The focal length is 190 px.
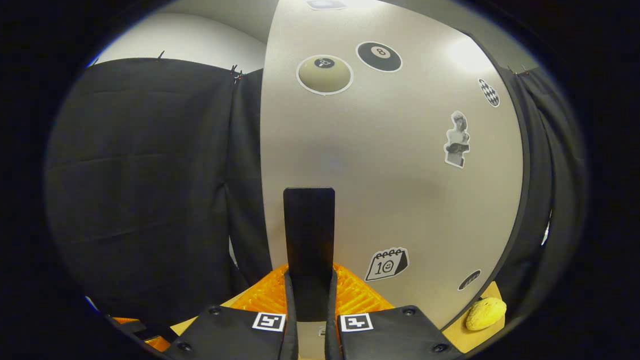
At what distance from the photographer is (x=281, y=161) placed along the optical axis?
0.457 feet

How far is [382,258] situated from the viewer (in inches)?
5.77

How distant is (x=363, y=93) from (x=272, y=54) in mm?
104

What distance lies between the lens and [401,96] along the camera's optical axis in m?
0.137

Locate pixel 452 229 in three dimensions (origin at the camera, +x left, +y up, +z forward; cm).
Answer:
(-14.1, -5.6, 14.8)

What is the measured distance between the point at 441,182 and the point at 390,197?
2.34 inches

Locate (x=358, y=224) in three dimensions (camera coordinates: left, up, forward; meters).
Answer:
(-0.032, -0.042, 0.144)

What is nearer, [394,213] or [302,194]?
[302,194]

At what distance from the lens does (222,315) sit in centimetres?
5.1

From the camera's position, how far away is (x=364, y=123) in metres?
0.139

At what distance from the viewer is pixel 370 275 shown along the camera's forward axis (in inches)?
5.86

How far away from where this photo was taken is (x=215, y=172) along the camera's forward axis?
403 mm

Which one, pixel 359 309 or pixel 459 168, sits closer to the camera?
pixel 359 309

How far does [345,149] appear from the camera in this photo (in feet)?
0.460

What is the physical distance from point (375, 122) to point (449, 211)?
124mm

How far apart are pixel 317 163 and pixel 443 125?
13.8 cm

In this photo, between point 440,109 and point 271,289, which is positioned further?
point 440,109

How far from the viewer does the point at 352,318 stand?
0.187 ft

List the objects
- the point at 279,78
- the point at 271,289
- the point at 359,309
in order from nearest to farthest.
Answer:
1. the point at 359,309
2. the point at 271,289
3. the point at 279,78

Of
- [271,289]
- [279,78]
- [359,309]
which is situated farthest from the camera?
[279,78]

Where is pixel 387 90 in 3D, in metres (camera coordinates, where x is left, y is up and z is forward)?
(-0.060, 0.092, 0.136)

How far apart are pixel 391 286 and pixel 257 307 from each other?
145 mm

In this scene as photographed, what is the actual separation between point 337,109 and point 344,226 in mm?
109
